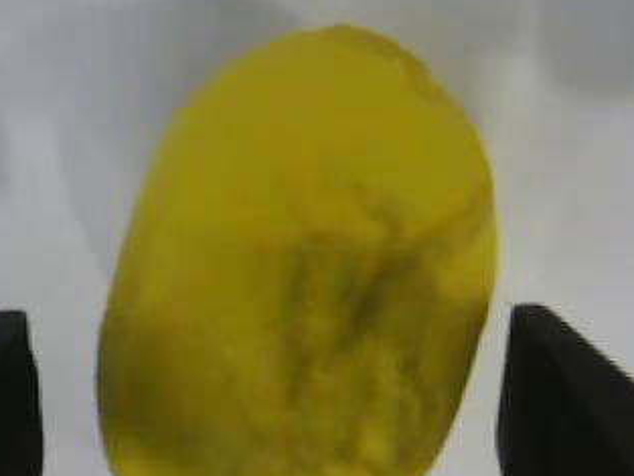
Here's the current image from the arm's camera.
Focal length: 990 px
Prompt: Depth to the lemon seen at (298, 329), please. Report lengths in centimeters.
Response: About 11.1 cm.

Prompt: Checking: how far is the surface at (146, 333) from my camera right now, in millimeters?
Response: About 115 mm.

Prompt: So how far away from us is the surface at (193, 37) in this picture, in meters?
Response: About 0.143 m.

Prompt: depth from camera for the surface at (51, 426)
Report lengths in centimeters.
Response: About 17.1 cm.

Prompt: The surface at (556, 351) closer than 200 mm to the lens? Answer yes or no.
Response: Yes.

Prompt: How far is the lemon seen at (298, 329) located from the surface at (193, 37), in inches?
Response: About 2.1 in.

